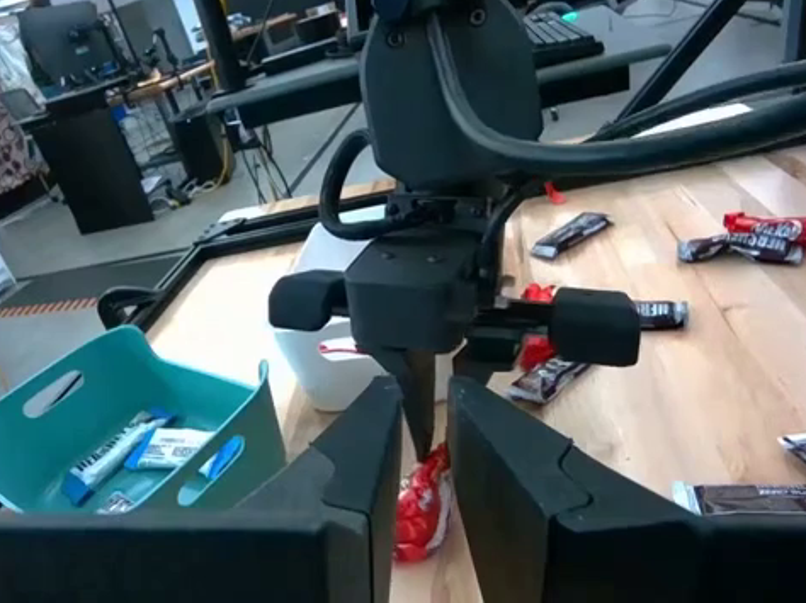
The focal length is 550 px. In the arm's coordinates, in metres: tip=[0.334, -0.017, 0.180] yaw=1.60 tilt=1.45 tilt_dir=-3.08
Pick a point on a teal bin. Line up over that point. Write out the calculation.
Teal bin: pixel (31, 435)
Spot straight below the gripper: below the picture
Gap right in the picture ≈ -0.304 m
Gap up in the picture ≈ 0.221 m
Picture right, in the arm's axes = (cos(yaw), sin(yaw)) = (cos(1.60), sin(1.60)) = (-0.029, 1.000)
Picture up, in the arm's axes = (-sin(yaw), cos(yaw)) = (-1.000, -0.029)
Move = gap right × picture right + gap up × picture up = -0.304 × (-0.029, 1.000) + 0.221 × (-1.000, -0.029) = (-0.212, -0.310) m
New position = tip + move = (0.334, -0.017) + (-0.212, -0.310) = (0.122, -0.327) m
Distance to move = √((-0.212)² + (-0.310)²) = 0.376 m
Lined up before the move (within 0.02 m)? 0.376 ≥ 0.02, so no
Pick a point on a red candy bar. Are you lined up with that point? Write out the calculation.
Red candy bar: pixel (805, 230)
Spot straight below the gripper: below the picture
Gap right in the picture ≈ 0.285 m
Gap up in the picture ≈ 0.302 m
Picture right, in the arm's axes = (cos(yaw), sin(yaw)) = (cos(1.60), sin(1.60)) = (-0.029, 1.000)
Picture up, in the arm's axes = (-sin(yaw), cos(yaw)) = (-1.000, -0.029)
Move = gap right × picture right + gap up × picture up = 0.285 × (-0.029, 1.000) + 0.302 × (-1.000, -0.029) = (-0.310, 0.276) m
New position = tip + move = (0.334, -0.017) + (-0.310, 0.276) = (0.024, 0.259) m
Distance to move = √((-0.310)² + 0.276²) = 0.415 m
Lined up (within 0.02 m)? 0.415 ≥ 0.02, so no
